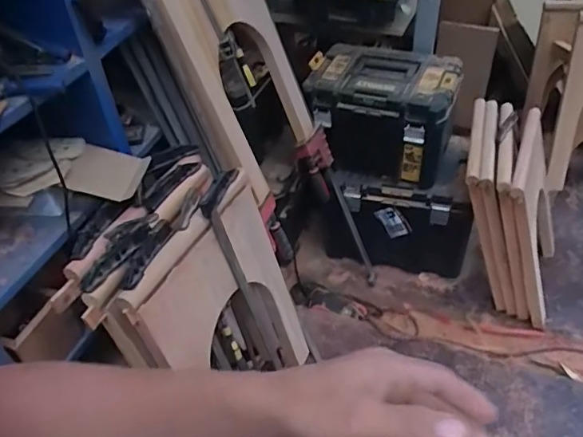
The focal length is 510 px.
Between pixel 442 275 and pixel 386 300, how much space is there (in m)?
0.21

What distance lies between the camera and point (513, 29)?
7.286 ft

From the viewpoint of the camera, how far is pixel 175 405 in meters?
0.34

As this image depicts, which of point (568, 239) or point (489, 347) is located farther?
point (568, 239)

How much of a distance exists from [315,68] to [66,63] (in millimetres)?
800

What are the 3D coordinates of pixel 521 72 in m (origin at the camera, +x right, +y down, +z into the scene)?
(1.047, -0.668, 2.329)

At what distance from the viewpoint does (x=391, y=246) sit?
1.71 meters

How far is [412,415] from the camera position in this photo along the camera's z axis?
11.75 inches

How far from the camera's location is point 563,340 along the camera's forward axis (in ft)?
5.18

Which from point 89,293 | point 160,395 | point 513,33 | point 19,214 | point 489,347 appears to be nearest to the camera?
point 160,395

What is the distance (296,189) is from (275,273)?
1.772ft

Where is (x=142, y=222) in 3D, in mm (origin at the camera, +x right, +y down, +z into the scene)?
(-264, 6, 905)

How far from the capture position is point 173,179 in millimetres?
1026

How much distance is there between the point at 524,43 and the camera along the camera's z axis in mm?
2282

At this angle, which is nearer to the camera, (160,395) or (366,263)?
(160,395)

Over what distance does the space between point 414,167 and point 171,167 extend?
0.76 meters

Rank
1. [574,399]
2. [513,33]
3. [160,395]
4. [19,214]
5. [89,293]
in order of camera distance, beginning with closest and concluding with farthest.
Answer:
[160,395] → [89,293] → [19,214] → [574,399] → [513,33]

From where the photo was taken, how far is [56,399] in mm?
341

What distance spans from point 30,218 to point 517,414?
1.30 m

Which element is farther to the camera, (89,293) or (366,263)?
(366,263)

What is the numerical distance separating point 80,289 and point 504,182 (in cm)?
101.8

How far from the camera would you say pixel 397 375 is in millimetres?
335

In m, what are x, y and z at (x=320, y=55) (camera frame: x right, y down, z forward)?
(0.092, -0.516, 1.615)
